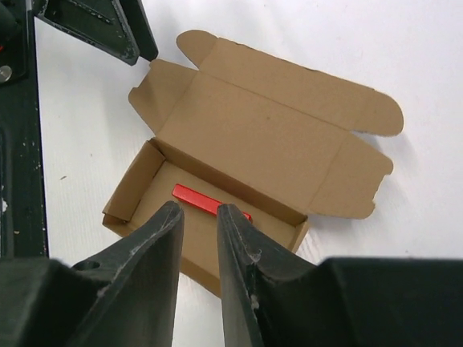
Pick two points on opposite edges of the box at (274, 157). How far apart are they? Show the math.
Real size ≈ 22.0 cm
Endpoints: (153, 131), (381, 181)
Apparent size = √((381 - 153)² + (181 - 131)²) = 233 px
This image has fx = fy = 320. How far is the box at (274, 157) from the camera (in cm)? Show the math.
Depth = focal length × real size / apparent size = 320 × 22.0 / 233 = 30.2 cm
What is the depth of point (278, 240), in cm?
32.4
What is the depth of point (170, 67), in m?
0.35
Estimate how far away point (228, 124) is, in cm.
32.2
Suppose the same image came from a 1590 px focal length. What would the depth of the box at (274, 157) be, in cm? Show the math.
Depth = focal length × real size / apparent size = 1590 × 22.0 / 233 = 150.1 cm
